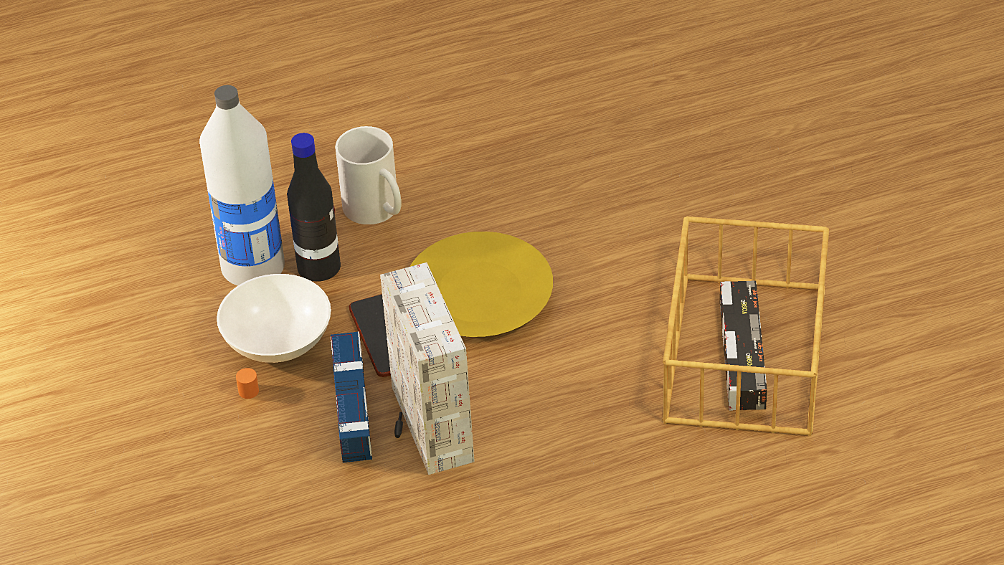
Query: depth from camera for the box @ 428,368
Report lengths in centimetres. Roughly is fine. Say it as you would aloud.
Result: Three hundred centimetres
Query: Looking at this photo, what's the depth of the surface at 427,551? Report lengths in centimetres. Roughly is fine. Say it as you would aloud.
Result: Three hundred five centimetres
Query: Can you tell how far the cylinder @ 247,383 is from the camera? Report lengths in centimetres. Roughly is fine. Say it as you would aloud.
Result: Three hundred twenty-two centimetres
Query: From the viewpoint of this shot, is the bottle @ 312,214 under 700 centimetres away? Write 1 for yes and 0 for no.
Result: 1
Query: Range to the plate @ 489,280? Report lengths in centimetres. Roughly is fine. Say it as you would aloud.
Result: Three hundred thirty-seven centimetres
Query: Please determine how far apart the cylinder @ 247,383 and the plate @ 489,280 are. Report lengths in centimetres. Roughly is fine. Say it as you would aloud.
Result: Thirty-seven centimetres
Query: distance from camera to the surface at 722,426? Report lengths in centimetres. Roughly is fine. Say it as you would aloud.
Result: Three hundred seventeen centimetres
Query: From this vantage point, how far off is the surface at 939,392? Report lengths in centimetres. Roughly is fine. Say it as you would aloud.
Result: Three hundred twenty centimetres
